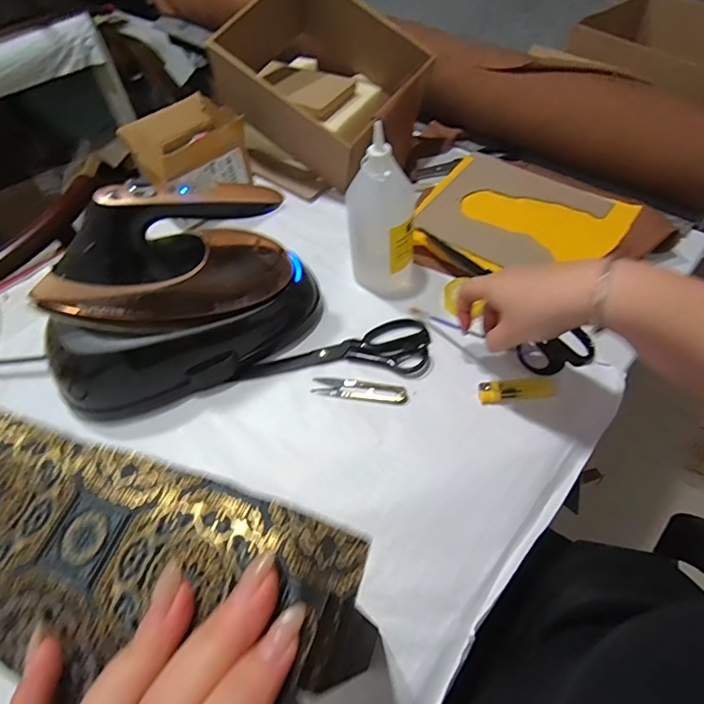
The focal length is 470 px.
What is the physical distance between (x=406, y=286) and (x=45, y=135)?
193.8cm

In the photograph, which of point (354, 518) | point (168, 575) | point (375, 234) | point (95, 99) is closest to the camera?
point (168, 575)

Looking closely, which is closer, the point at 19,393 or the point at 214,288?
the point at 214,288

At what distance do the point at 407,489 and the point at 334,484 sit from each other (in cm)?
7.0

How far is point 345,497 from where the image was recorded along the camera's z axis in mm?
444

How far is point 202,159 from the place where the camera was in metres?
0.679

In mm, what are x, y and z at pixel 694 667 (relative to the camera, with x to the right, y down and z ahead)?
(256, 236, 353)

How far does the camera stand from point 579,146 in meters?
0.670

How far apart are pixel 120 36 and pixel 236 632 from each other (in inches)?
83.07

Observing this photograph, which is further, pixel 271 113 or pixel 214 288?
pixel 271 113

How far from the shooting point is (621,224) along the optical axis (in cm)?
59.7

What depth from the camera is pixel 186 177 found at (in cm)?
63.9

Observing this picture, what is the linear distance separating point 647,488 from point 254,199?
1.216 m

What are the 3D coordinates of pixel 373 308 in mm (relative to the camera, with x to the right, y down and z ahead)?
(27, -54, 583)

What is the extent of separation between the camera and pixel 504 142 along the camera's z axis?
76.7 centimetres

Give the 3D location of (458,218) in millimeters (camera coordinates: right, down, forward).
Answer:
(146, -185, 653)

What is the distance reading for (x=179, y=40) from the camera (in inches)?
46.09

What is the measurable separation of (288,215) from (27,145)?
5.639 ft

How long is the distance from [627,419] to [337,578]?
48.79 inches

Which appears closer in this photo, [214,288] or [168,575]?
[168,575]

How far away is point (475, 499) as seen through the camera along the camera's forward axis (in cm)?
44.3

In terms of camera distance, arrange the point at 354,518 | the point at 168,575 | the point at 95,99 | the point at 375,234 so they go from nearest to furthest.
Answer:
the point at 168,575 → the point at 354,518 → the point at 375,234 → the point at 95,99

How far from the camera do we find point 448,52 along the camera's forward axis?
0.727m
